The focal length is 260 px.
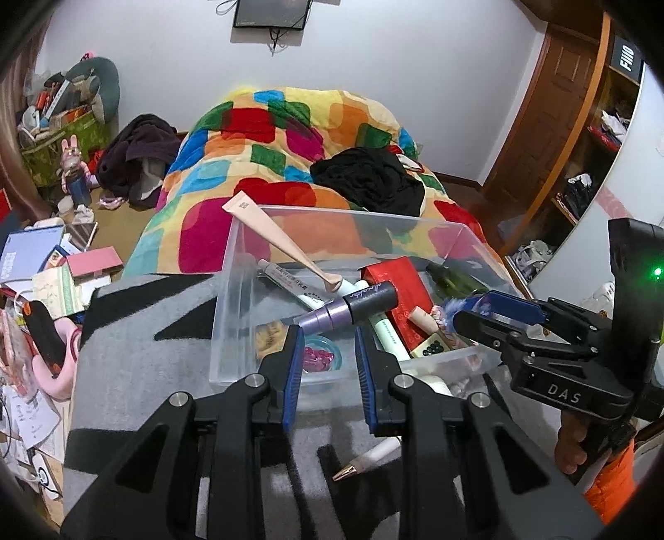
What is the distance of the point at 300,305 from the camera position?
236 mm

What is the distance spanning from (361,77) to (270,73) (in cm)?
57.9

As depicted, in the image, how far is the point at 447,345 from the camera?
205 mm

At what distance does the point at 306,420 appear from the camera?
0.16m

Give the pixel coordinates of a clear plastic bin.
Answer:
[353,214]

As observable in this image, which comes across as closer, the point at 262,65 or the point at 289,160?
the point at 289,160

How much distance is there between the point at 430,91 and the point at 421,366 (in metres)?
1.98

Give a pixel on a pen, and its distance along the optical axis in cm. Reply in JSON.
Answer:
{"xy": [369, 457], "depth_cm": 13.7}

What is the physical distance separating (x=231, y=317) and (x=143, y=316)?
0.398 ft

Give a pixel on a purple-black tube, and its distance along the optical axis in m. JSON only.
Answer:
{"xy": [353, 305], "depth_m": 0.202}

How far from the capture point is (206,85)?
110.5cm

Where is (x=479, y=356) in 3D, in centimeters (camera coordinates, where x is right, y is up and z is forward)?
(10.3, -6.1, 15.0)

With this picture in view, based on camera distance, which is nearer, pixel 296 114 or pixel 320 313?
pixel 320 313

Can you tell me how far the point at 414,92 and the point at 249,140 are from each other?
4.822ft

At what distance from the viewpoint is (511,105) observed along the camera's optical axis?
4.961 ft

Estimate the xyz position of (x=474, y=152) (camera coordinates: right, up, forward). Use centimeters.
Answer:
(130.8, 106.7, 192.2)

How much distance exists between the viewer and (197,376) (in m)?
0.16

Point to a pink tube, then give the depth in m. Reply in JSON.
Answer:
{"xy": [273, 241], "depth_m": 0.199}

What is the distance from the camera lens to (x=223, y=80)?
111.6 cm

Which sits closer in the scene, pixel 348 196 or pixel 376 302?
pixel 376 302

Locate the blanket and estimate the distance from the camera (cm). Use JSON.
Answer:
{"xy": [145, 353], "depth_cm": 15.4}

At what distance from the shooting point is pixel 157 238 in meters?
0.36

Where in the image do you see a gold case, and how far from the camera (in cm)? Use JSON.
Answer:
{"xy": [270, 339], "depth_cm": 18.4}
